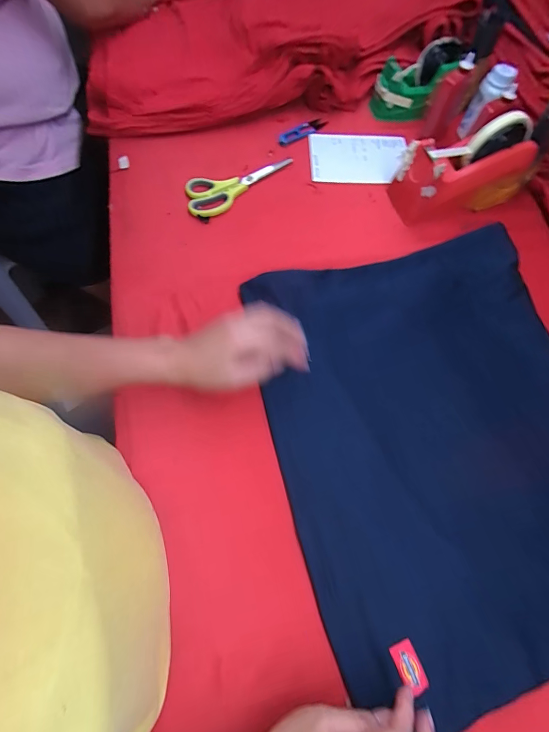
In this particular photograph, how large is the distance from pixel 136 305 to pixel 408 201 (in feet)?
1.358

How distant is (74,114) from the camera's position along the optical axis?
634mm

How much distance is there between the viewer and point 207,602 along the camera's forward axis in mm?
349

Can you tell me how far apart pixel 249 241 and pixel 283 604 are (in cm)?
44.7

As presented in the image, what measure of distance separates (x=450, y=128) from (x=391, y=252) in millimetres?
324

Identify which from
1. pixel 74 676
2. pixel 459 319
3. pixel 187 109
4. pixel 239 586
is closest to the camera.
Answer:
pixel 74 676

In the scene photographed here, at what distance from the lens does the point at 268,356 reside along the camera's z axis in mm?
348

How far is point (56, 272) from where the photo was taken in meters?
0.706

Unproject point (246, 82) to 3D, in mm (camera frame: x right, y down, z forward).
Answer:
(-46, -466, 558)

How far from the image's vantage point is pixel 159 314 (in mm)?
453

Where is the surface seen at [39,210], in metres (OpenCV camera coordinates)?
(-0.429, -0.284, 0.620)

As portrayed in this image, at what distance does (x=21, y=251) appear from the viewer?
2.202 feet

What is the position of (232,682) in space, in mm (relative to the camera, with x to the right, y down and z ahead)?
(-39, 294, 315)

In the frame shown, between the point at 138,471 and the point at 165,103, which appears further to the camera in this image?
the point at 165,103

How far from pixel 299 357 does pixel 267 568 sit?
9.00 inches

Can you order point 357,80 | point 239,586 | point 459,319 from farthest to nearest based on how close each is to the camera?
point 357,80 → point 459,319 → point 239,586

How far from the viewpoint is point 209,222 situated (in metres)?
0.497

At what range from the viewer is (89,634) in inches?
7.55

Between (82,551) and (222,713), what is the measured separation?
0.742ft

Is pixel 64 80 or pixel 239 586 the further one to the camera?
pixel 64 80

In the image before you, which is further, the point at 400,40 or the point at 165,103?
the point at 400,40

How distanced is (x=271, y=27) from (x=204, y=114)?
9.67 inches

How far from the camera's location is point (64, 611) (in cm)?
18.3
